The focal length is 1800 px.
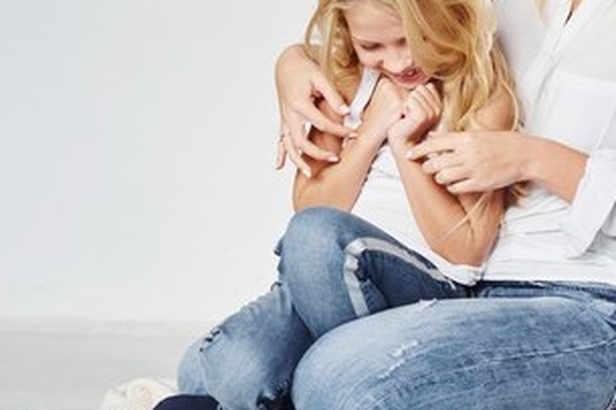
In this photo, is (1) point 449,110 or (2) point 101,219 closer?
(1) point 449,110

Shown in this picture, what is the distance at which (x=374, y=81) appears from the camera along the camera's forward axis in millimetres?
2731

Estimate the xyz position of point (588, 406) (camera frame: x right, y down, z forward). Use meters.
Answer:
(0.40, 0.29, 2.57)

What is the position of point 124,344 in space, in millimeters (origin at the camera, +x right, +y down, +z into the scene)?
(-447, 338, 4381)

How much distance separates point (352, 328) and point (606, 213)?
0.39 meters

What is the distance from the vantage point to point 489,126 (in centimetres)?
260

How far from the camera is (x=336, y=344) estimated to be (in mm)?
2514

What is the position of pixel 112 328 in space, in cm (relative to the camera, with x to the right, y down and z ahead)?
(-52, 32, 474)

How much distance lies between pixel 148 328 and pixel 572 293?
89.6 inches

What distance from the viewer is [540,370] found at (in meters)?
2.49

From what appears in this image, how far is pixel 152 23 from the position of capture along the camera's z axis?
186 inches

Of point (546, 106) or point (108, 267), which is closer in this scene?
point (546, 106)

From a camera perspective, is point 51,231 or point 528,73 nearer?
point 528,73

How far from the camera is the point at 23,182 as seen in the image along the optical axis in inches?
188

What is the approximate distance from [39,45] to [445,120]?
234 cm

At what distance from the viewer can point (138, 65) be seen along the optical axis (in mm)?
4724

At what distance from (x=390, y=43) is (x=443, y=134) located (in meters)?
0.18

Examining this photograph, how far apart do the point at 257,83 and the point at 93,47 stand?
45cm

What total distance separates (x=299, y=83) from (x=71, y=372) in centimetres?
122

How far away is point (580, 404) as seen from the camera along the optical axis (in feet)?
8.39

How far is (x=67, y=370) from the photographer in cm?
377
